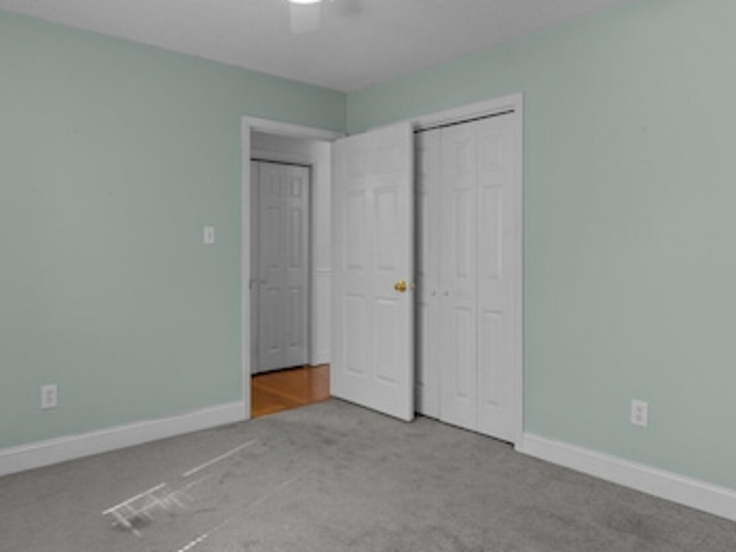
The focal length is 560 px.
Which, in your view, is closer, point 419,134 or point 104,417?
point 104,417

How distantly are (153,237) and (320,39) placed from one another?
1600 mm

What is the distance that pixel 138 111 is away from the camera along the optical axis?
3.33 meters

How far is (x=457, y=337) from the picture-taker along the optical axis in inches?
150

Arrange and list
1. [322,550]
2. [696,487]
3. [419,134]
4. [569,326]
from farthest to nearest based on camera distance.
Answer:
[419,134] → [569,326] → [696,487] → [322,550]

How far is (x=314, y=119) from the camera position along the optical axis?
425 centimetres

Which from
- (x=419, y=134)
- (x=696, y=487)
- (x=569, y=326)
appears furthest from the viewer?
(x=419, y=134)

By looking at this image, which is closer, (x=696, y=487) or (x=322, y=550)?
(x=322, y=550)

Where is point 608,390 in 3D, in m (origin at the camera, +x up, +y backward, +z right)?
(-0.59, -2.97, 1.25)

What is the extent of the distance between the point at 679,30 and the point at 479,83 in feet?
3.82

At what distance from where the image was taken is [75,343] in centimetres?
314

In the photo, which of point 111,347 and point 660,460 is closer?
point 660,460

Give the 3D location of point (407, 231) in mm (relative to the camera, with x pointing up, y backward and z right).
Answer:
(312, -3831, 265)

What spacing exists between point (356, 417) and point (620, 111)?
8.38 feet

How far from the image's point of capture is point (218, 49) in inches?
136

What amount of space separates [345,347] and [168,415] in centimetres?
141

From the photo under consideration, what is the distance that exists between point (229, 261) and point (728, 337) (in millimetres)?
2874

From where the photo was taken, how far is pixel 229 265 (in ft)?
12.4

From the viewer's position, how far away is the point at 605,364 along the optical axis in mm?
2979

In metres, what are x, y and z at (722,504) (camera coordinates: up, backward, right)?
(-1.01, -2.56, 1.57)

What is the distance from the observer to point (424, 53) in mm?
3567

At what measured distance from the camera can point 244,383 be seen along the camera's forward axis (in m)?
3.86

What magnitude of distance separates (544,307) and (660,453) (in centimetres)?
91
